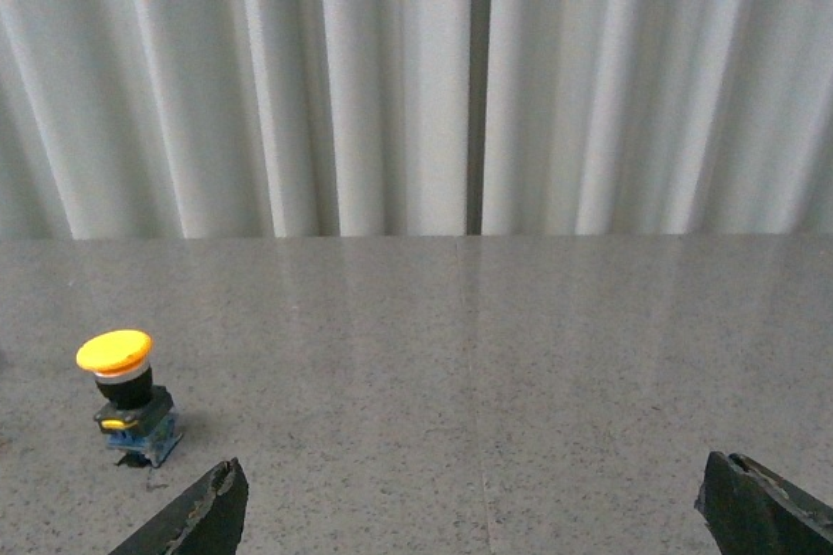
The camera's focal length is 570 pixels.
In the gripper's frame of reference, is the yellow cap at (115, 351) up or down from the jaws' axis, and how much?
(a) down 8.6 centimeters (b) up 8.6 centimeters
(a) down 8.6 centimeters

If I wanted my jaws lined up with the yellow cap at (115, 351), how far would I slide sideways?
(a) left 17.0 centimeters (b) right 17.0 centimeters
(a) left 17.0 centimeters

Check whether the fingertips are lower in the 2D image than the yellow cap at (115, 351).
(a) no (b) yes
(b) yes

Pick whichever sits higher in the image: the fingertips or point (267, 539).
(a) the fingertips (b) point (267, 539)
(a) the fingertips

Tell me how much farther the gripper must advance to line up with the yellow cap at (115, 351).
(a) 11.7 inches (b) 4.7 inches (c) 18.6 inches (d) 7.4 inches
(d) 7.4 inches

